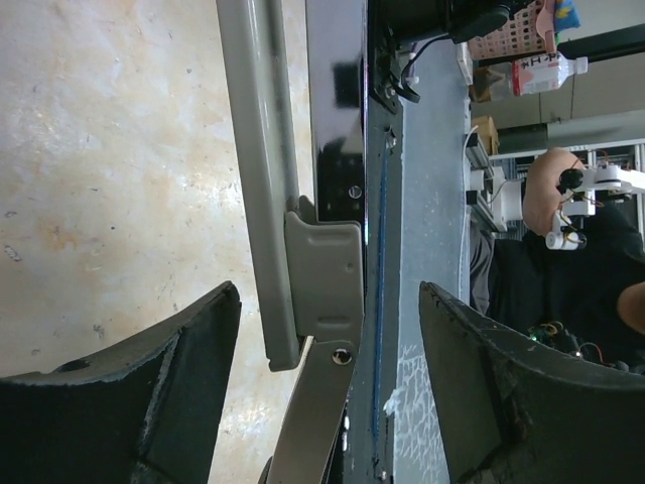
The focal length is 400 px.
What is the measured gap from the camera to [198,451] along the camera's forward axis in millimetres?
103

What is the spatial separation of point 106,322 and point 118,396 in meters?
0.108

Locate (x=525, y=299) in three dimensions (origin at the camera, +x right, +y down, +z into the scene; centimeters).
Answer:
(53.4, 15.4, 105.6)

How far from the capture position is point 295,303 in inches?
4.56

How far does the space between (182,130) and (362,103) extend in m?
0.127

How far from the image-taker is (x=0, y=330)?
5.01 inches

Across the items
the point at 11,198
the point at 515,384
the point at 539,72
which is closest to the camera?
the point at 515,384

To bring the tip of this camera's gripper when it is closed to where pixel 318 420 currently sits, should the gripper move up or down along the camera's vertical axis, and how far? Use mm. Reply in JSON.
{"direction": "down", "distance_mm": 39}

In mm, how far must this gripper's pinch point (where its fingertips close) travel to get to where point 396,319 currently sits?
313

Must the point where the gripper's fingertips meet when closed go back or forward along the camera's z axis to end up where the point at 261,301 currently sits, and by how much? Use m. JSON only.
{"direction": "back", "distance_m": 0.036}

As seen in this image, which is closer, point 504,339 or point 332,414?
point 504,339

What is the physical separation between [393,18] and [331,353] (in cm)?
38.8

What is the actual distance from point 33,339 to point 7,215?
0.043 metres

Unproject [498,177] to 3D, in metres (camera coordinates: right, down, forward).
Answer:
(0.465, -0.177, 1.069)

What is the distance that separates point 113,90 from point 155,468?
0.483 ft

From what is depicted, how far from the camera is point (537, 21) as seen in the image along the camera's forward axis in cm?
75.5

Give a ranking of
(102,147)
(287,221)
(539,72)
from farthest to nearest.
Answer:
(539,72)
(102,147)
(287,221)

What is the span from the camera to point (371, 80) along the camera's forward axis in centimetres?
39.1

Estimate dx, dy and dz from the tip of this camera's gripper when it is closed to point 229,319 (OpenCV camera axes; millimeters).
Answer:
(-34, 7, -16)

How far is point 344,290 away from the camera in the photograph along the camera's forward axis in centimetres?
11.4

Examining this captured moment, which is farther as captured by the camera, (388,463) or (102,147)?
(388,463)

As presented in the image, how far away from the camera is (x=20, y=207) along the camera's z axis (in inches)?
5.22

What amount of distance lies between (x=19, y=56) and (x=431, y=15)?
0.362 metres

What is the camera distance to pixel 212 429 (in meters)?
0.115

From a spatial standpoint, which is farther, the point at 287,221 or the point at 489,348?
the point at 287,221

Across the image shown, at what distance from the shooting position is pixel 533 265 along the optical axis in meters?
1.077

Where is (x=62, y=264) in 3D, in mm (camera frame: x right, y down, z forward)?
(-98, 8, 144)
